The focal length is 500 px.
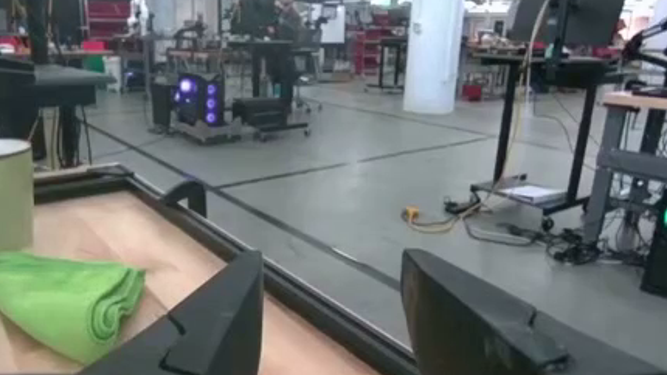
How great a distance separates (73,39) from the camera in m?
4.73

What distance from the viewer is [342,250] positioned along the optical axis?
258.5cm

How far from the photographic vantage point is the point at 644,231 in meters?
2.73

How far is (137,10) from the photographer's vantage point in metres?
4.95

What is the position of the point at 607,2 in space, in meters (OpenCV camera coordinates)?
(1.441, -0.984, 2.791)

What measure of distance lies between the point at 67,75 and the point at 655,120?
2.68 meters

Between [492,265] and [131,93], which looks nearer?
[492,265]

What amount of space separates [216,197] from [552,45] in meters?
2.14

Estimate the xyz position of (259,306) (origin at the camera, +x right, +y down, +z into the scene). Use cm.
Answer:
(-1.4, 2.2, 9.2)

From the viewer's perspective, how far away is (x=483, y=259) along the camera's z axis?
2.60m

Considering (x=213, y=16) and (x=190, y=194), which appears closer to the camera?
(x=190, y=194)

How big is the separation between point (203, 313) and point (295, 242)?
101.40 inches

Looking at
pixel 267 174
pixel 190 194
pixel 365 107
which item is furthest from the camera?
pixel 365 107

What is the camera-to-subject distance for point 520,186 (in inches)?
135.58

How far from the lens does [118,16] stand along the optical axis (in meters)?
4.99

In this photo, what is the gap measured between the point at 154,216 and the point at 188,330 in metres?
0.65

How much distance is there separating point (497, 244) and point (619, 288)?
601 millimetres

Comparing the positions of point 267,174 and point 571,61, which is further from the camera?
point 267,174

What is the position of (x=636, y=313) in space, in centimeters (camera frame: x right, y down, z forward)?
(123.1, 51.7, 218.3)

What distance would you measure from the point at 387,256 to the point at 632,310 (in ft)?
3.42

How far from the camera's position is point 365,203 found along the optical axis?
3.25m

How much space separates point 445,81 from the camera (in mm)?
5725

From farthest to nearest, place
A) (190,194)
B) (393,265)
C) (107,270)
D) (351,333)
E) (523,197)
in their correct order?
1. (523,197)
2. (393,265)
3. (190,194)
4. (107,270)
5. (351,333)
